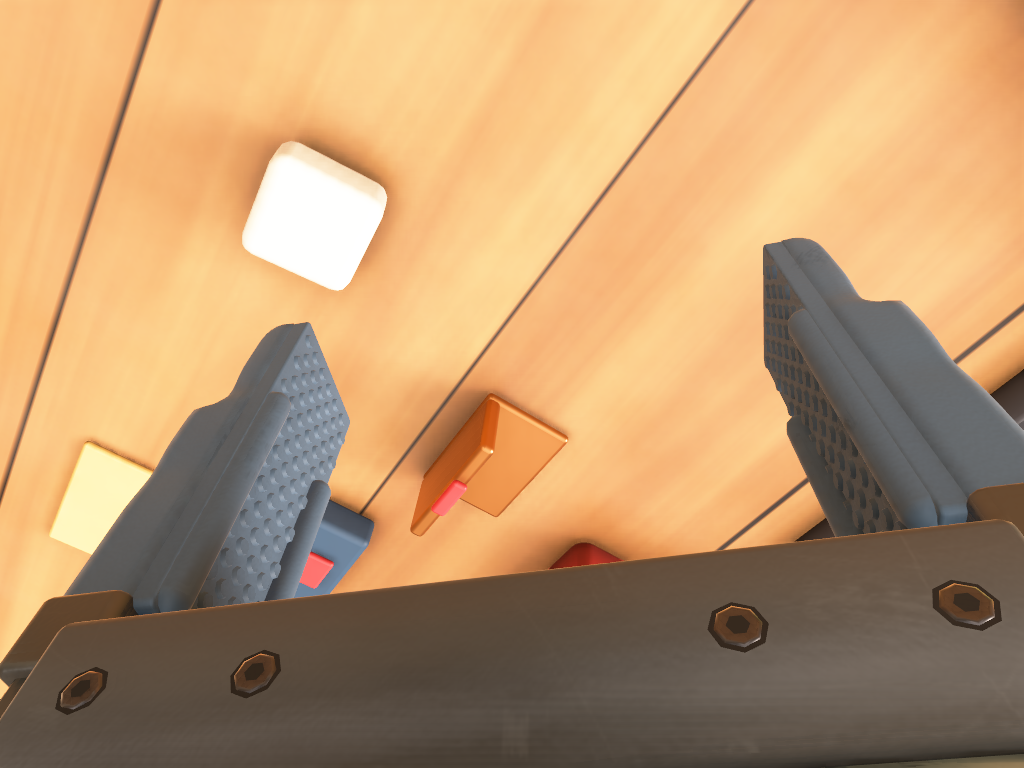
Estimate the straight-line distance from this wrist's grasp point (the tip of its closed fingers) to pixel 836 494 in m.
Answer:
0.067

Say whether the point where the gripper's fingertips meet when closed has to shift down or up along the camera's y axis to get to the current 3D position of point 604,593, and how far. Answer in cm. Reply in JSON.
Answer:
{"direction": "down", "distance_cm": 2.9}

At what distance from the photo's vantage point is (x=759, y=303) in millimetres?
244

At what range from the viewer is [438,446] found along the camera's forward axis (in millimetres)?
289

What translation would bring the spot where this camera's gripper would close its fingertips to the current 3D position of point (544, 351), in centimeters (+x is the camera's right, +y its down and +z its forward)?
(0.6, -0.3, 10.7)

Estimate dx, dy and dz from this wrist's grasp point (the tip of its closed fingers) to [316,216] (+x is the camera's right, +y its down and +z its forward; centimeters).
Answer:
(-6.5, -4.1, 6.0)

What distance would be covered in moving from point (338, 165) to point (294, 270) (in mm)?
36

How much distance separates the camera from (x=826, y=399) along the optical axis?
0.369 ft

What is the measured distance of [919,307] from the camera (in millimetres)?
241

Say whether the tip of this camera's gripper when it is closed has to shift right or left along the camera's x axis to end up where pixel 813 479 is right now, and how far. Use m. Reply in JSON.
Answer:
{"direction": "right", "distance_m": 0.044}

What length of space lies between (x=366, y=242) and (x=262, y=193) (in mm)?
33

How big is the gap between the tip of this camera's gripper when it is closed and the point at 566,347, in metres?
0.107

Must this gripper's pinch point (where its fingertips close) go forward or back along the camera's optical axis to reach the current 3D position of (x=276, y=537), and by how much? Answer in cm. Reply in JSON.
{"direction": "back", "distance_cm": 3.0}

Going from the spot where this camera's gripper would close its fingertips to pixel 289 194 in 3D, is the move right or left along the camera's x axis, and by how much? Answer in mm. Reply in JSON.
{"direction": "left", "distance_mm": 72}

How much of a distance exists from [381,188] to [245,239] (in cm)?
4.5

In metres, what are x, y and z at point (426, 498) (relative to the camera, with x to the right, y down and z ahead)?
(-0.033, 0.044, 0.272)

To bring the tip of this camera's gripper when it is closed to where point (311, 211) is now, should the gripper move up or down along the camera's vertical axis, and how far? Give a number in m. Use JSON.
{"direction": "up", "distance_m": 0.043}

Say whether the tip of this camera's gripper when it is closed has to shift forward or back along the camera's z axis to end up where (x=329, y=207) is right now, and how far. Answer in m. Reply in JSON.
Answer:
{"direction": "forward", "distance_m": 0.059}

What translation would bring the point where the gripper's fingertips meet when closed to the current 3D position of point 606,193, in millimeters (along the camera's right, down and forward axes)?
(25, -52, 73)

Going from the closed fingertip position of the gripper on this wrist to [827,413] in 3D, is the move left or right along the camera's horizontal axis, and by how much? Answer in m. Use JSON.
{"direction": "right", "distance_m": 0.044}
